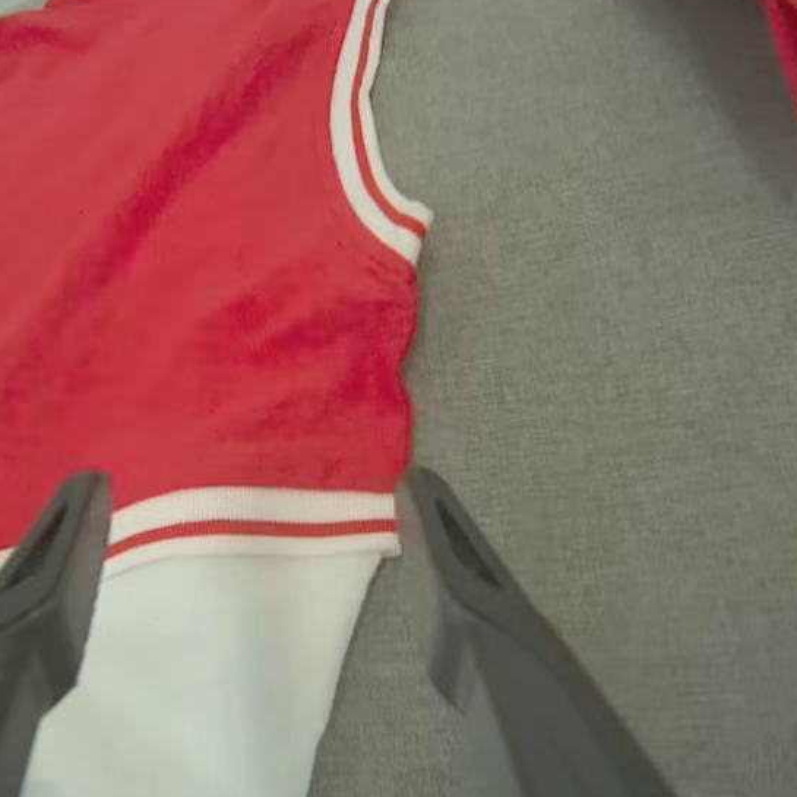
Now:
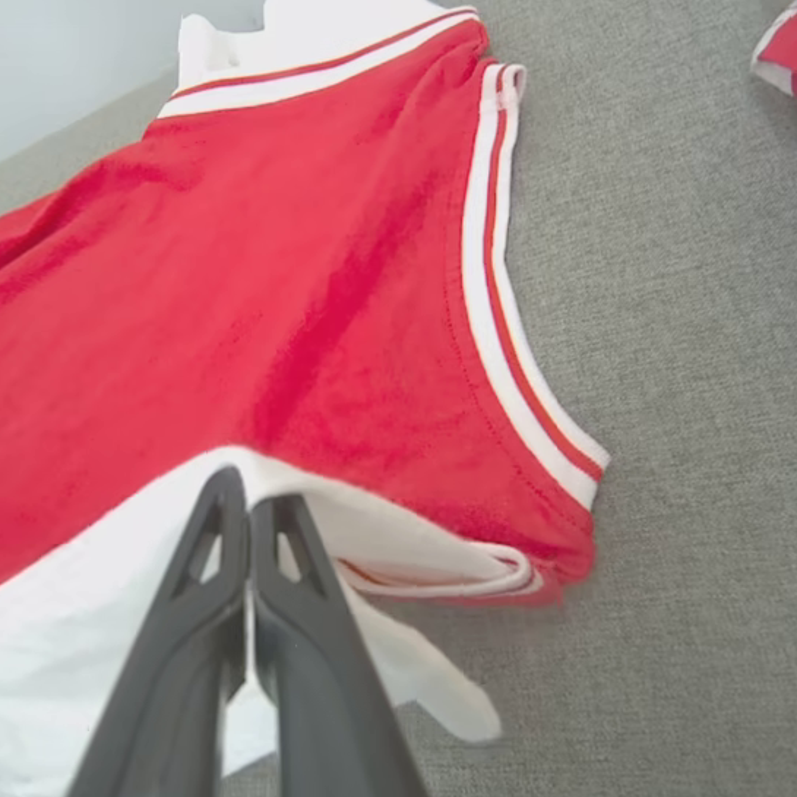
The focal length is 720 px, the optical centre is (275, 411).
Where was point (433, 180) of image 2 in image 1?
[312, 30]
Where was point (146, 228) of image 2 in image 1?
[34, 83]
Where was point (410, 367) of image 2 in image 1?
[272, 182]
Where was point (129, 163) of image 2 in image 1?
[25, 24]
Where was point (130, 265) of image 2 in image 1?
[13, 113]
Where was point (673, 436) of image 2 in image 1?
[503, 232]
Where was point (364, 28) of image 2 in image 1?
out of view
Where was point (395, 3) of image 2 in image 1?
out of view
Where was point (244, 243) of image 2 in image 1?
[129, 90]
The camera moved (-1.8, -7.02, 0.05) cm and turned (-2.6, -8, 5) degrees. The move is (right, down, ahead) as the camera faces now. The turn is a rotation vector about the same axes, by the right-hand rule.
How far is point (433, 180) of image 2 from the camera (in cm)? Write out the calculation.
Same point in image 1: (312, 30)
Lens distortion: small
With the camera's turn undone = (312, 30) rotated by (2.6, 8, -5) degrees = (380, -25)
Shift in y = -25 − 180 = -205 px
Pixels from centre = -25 − 411 = -436 px
Depth = (focal length × move down − pixels from centre × move ahead) / shift = (720 × (-7.02) − (-436) × 0.05) / (-205) = (-5054.4 − (-21.8)) / (-205) = -5032.6 / (-205) = 24.5 cm
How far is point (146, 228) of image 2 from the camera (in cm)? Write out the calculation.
Same point in image 1: (34, 83)
Lens distortion: small
With the camera's turn undone = (34, 83) rotated by (2.6, 8, -5) degrees = (109, 74)
Shift in y = 74 − 228 = -154 px
Pixels from centre = 74 − 411 = -337 px
Depth = (focal length × move down − pixels from centre × move ahead) / shift = (720 × (-7.02) − (-337) × 0.05) / (-154) = (-5054.4 − (-16.85)) / (-154) = -5037.55 / (-154) = 32.7 cm
